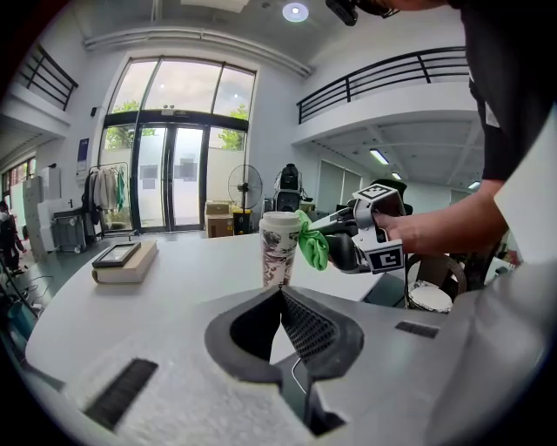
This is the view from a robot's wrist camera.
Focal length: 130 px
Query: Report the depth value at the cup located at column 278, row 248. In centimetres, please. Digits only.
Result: 25.1
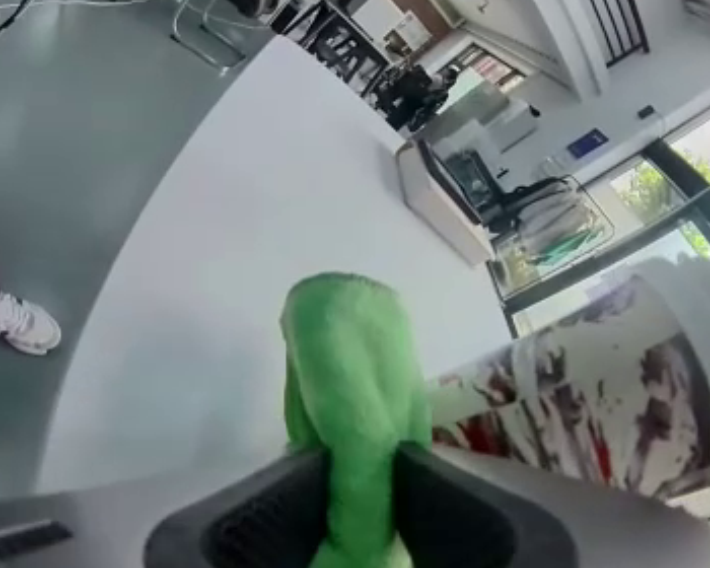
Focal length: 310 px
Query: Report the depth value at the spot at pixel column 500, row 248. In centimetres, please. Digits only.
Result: 375.6
